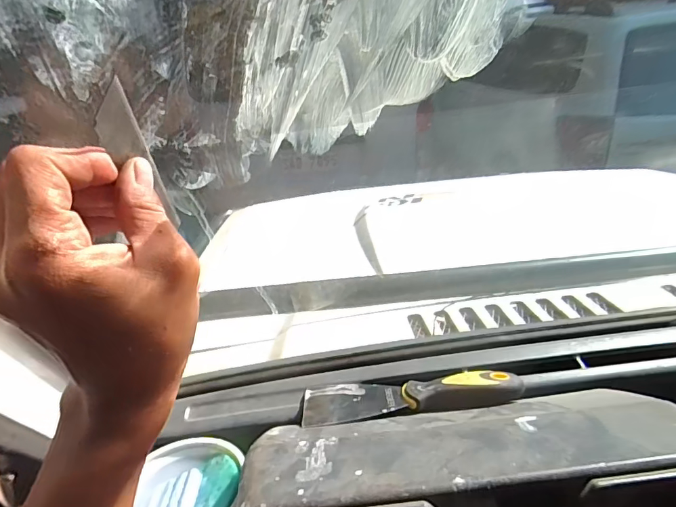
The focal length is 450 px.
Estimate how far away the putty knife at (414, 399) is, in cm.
42.7
